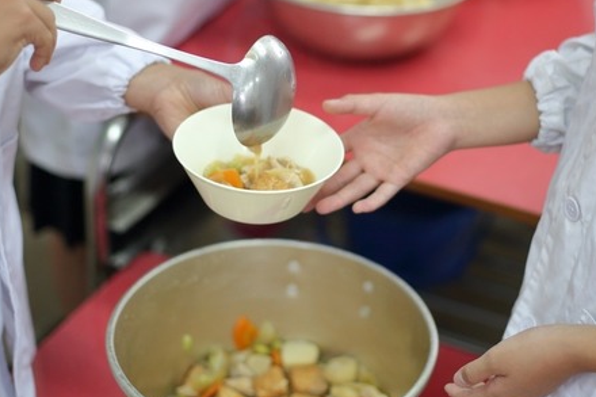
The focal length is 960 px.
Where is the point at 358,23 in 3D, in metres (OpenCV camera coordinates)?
(0.09, -0.25, 1.37)

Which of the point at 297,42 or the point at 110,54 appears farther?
the point at 297,42

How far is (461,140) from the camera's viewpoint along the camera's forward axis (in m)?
1.02

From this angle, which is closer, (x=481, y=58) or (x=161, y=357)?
(x=161, y=357)

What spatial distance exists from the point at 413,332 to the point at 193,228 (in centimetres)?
100

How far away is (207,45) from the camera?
1.49 meters

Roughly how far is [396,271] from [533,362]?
1010 millimetres

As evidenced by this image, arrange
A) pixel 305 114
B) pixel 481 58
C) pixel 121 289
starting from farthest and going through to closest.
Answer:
pixel 481 58, pixel 121 289, pixel 305 114

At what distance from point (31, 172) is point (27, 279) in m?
0.60

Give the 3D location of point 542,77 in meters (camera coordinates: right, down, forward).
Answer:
(0.26, -0.13, 1.01)

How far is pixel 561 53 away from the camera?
1.03 metres

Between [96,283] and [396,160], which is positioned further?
[96,283]

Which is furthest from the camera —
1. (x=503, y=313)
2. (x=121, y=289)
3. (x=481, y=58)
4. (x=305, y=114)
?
(x=503, y=313)

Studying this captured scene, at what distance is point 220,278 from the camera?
110 cm

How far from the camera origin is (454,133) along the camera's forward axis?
1013 mm

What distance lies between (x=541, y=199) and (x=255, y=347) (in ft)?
1.29

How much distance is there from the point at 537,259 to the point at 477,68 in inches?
23.3

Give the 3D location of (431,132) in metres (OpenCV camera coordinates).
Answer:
(0.14, -0.07, 1.01)

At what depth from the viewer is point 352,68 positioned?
1449 millimetres

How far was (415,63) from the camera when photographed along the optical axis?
147 centimetres

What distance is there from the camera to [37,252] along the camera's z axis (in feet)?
7.57

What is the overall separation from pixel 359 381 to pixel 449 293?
96 centimetres

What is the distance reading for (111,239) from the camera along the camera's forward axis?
1.60 m
